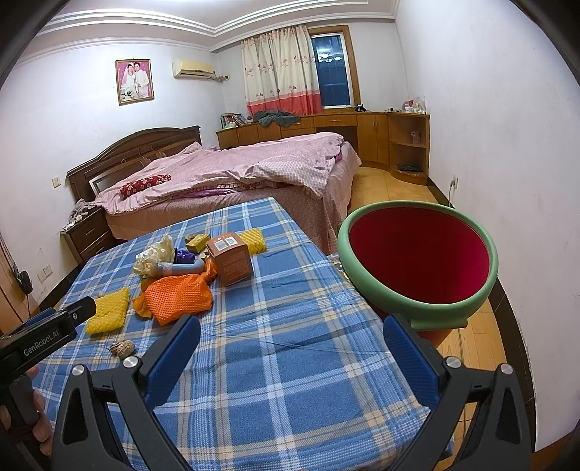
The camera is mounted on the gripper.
### Estimate the camera's range to the orange cardboard box. In cm, please.
26.0 centimetres

### Teleop here, how wide is the orange cardboard box so I can set the jaws? In cm, please.
4.4 centimetres

### From the image, estimate how long the orange cardboard box really is. In cm, please.
6.4 centimetres

### Please tell me the depth of the pink quilt as seen from the camera. In cm, please.
93.2 centimetres

